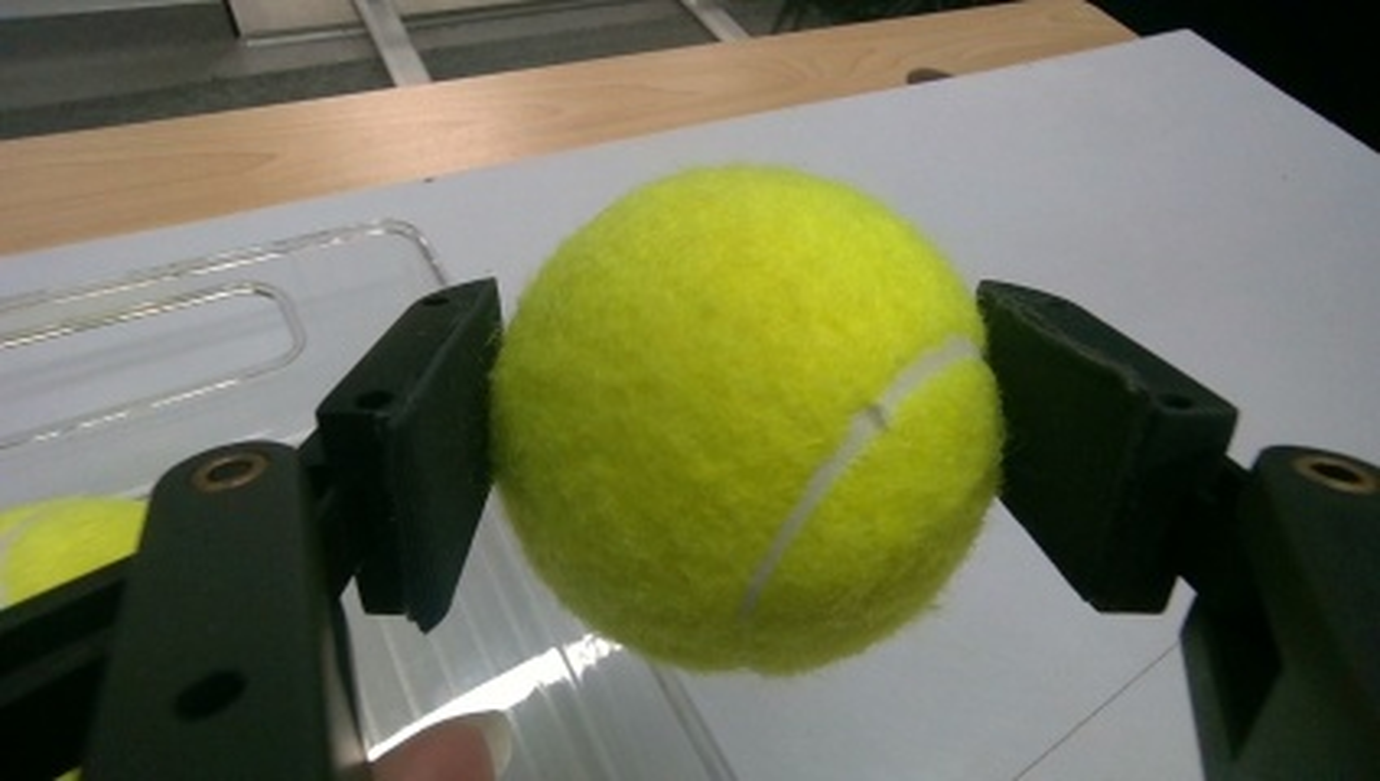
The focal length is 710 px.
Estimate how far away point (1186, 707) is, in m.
0.221
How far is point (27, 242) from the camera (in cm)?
27.9
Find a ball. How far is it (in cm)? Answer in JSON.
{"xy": [746, 418], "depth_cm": 7.8}
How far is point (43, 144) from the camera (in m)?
0.311
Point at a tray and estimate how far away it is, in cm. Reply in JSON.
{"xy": [245, 320], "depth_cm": 24.8}
